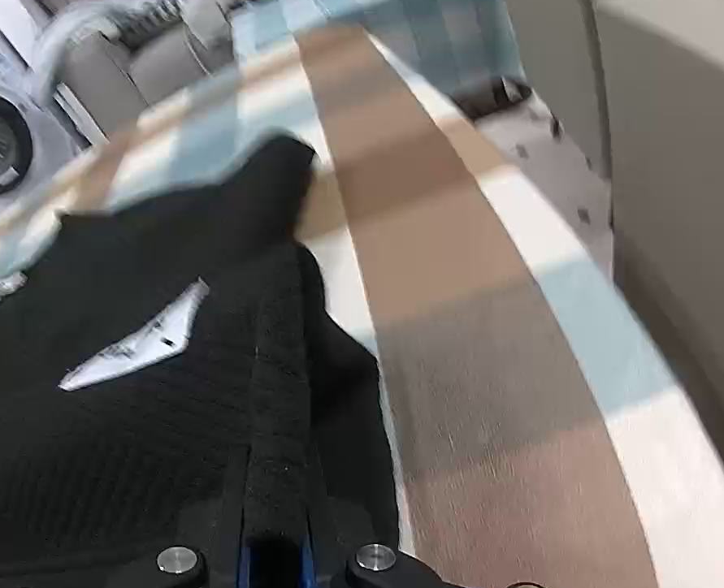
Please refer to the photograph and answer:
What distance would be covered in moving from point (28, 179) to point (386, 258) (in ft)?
8.28

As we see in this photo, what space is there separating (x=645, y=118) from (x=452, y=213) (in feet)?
0.44

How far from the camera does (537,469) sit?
0.460 ft

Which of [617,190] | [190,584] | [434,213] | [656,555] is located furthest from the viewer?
[617,190]

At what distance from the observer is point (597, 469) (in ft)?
0.44

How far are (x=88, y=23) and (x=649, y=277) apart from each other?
2056mm

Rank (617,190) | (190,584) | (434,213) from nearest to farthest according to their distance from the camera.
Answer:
(190,584) < (434,213) < (617,190)

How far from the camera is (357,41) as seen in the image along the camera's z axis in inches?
18.02

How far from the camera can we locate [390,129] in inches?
12.05

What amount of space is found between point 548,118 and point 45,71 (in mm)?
1719

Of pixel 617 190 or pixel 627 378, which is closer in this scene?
pixel 627 378

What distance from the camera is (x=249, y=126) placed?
398mm

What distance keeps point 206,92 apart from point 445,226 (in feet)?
1.35

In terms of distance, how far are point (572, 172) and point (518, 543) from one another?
3.168ft

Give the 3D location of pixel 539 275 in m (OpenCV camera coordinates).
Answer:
(0.071, -0.008, 0.189)

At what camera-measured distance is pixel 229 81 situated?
512 millimetres

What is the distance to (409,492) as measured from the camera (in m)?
0.15

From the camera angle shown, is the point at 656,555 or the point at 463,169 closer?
the point at 656,555

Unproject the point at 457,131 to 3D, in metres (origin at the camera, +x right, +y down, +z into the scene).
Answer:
(0.058, -0.095, 0.280)

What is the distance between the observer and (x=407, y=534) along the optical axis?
0.14 meters

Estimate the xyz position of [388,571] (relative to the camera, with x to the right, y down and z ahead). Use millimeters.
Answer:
(6, 46, 75)

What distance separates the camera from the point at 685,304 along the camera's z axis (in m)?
0.27

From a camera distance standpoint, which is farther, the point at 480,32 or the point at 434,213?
the point at 480,32
